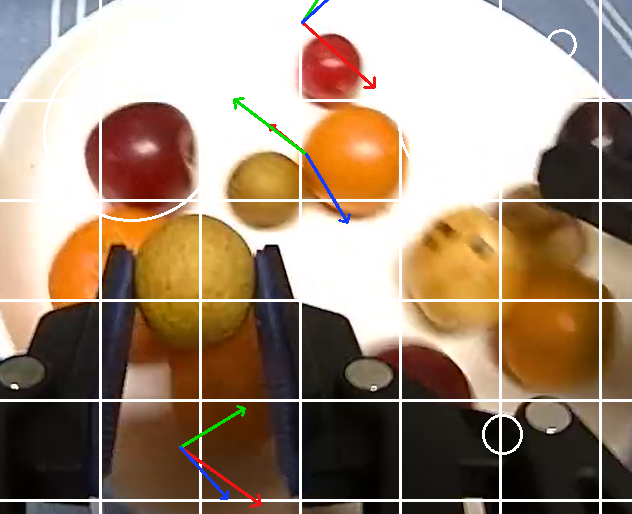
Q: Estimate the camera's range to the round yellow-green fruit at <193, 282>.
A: 11.2cm
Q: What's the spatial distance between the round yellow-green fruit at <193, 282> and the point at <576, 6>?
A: 30.9cm
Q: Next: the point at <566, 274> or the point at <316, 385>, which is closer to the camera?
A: The point at <316, 385>
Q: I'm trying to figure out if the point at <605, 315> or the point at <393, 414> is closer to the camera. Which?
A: The point at <393, 414>
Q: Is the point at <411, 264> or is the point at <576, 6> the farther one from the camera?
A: The point at <576, 6>
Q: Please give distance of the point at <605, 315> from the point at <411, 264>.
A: 6.7cm
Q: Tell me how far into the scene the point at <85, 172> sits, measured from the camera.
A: 20.2cm
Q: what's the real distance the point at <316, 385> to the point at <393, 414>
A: 1.3cm
